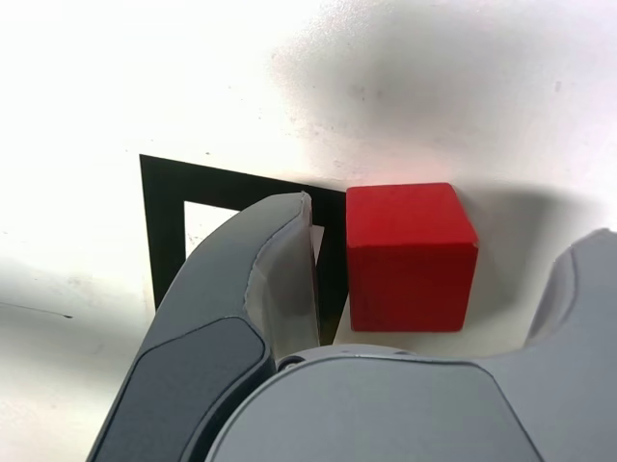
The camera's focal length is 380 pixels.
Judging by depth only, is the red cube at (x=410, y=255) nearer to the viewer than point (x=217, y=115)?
yes

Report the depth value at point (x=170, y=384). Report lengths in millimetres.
It's 65 mm away.

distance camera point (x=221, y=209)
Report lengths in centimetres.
16.2 cm, roughly.

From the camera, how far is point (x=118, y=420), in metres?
0.060 m.

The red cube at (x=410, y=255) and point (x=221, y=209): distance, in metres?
0.086 m

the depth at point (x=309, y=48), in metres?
0.123 m, roughly.

